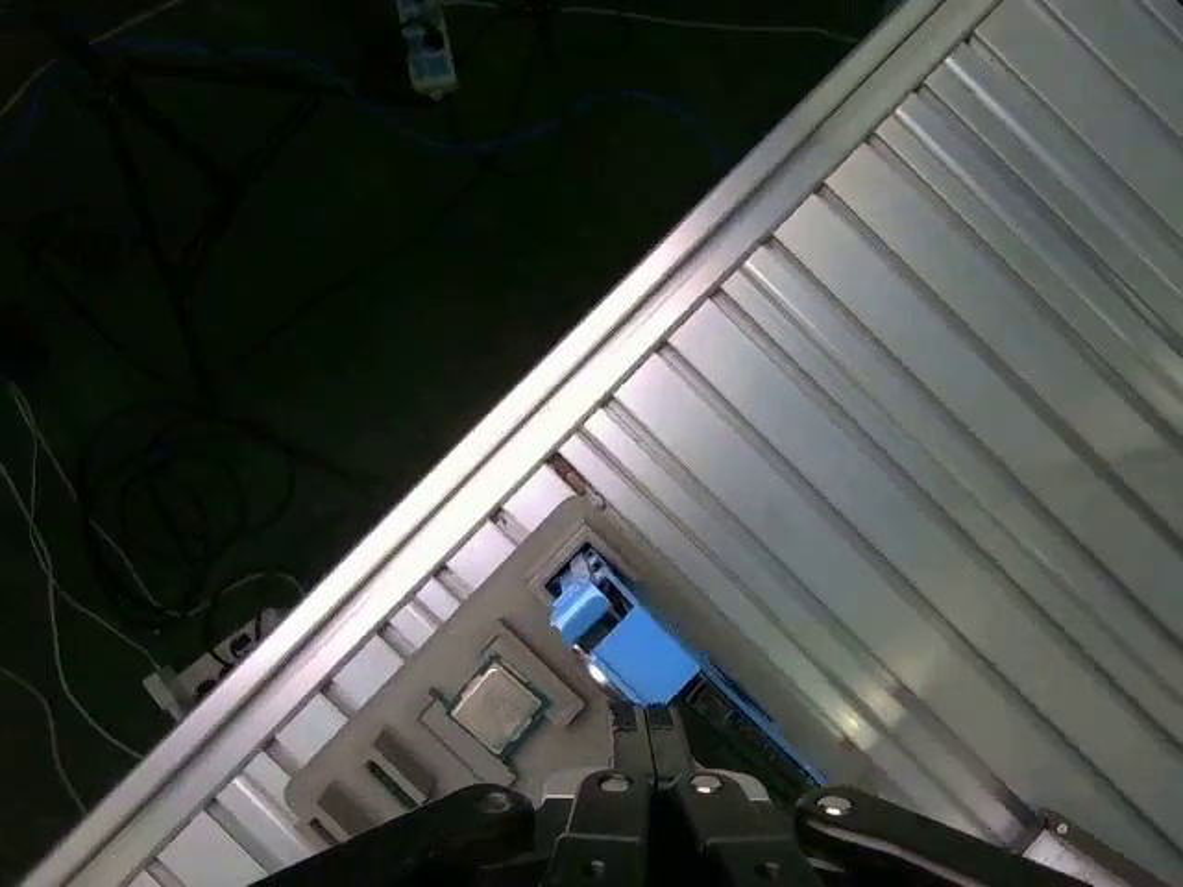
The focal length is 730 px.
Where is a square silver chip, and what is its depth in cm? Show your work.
Pixel: (494, 706)
Edges: (471, 735), (520, 681)
Size in the image = √((520 − 471)² + (735 − 681)²) = 73 px
Actual size ≈ 3.4 cm
Depth = focal length × actual size / size in the image = 730 × 3.4 / 73 = 34.0 cm
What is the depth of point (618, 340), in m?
0.377
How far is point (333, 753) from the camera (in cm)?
35.0
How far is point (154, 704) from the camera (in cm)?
116.3
